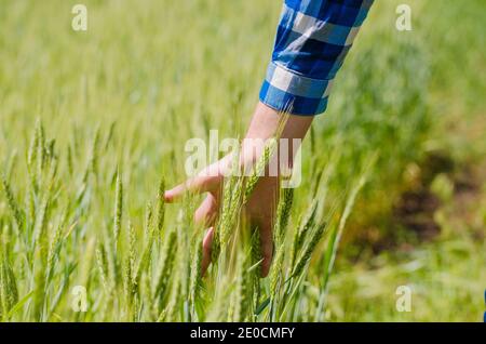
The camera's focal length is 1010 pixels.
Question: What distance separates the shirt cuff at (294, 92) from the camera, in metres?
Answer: 1.355 m.

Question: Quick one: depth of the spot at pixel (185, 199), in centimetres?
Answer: Its depth is about 119.3 cm.

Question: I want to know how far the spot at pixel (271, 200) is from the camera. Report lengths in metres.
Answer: 1.373 m or so.

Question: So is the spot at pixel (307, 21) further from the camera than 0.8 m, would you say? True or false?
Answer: True

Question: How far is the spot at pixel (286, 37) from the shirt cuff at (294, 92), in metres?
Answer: I get 0.074 m.

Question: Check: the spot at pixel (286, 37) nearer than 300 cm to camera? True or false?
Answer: True

